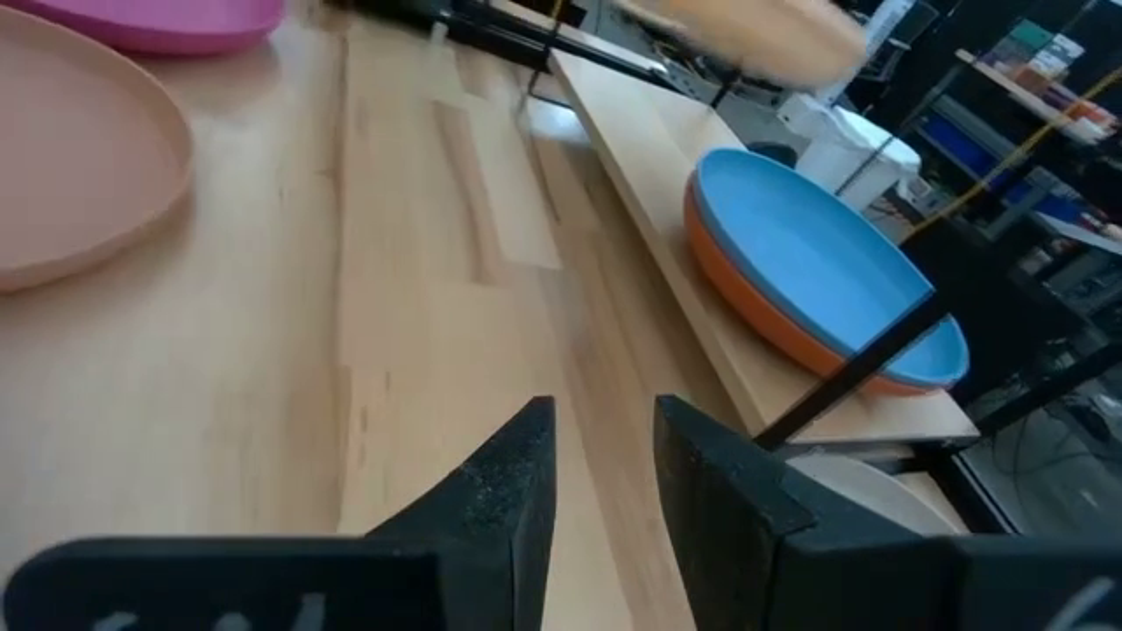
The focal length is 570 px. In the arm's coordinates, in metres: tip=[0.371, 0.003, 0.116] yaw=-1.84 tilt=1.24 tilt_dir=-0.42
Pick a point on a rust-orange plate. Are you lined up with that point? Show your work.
Rust-orange plate: pixel (758, 312)
Going straight down, the gripper lands: below the image
Gap right in the image ≈ 0.123 m
Gap up in the image ≈ 0.150 m
Image right, in the arm's axes = (cos(yaw), sin(yaw)) = (cos(-1.84), sin(-1.84)) = (-0.266, -0.964)
Image up, in the arm's axes = (-sin(yaw), cos(yaw)) = (0.964, -0.266)
Move = gap right × image right + gap up × image up = 0.123 × (-0.266, -0.964) + 0.150 × (0.964, -0.266) = (0.112, -0.158) m
Goal = tip + move = (0.371, 0.003) + (0.112, -0.158) = (0.483, -0.155) m
Length of the move = √(0.112² + (-0.158)²) = 0.194 m
Lined up (within 0.02 m)? 0.194 ≥ 0.02, so no
